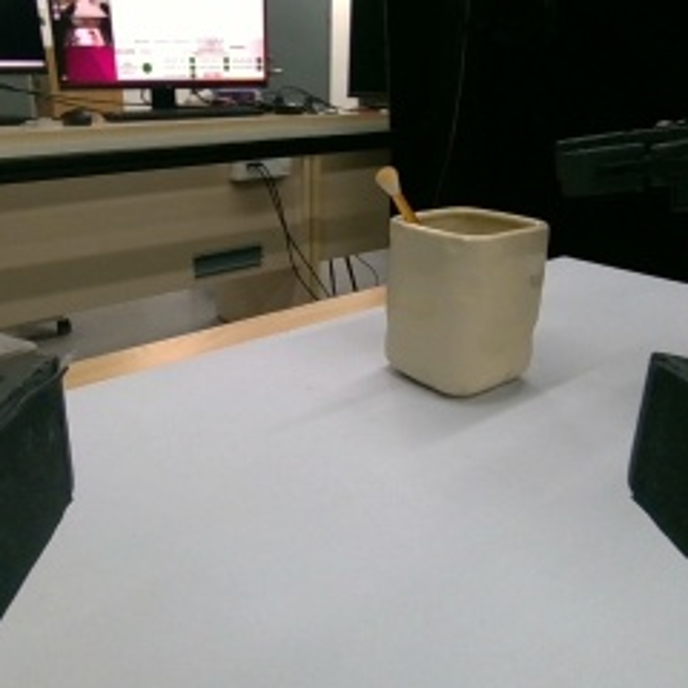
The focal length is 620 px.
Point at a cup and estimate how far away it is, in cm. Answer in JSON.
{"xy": [468, 302], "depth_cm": 37.0}
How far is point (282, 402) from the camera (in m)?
0.407
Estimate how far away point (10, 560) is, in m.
0.076
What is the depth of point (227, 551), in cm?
27.5
